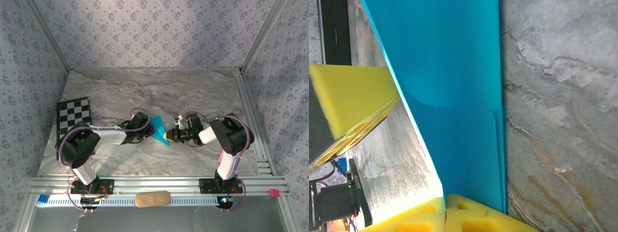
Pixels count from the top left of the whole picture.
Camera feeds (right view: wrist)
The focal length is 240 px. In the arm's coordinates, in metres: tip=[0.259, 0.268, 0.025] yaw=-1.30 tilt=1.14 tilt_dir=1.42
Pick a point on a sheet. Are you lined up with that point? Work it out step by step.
Sheet: at (448, 60)
Where the gripper would land if lowered straight down: (473, 201)
Error right in the picture ≈ 0.011 m (measured parallel to the ground, though from here the point appears left of the landing spot)
Error up in the picture ≈ 0.054 m
Picture right, in the arm's axes = (cos(yaw), sin(yaw)) = (cos(-1.30), sin(-1.30)) = (0.267, -0.964)
Picture up, in the arm's axes = (-sin(yaw), cos(yaw)) = (0.964, 0.267)
Move = error right × picture right + error up × picture up = 0.011 × (0.267, -0.964) + 0.054 × (0.964, 0.267) = (0.055, 0.004) m
Target = tip + move = (0.259, 0.268) + (0.055, 0.004) = (0.314, 0.272) m
Distance to move = √(0.055² + 0.004²) = 0.055 m
Lined up (within 0.02 m)? 0.055 ≥ 0.02, so no
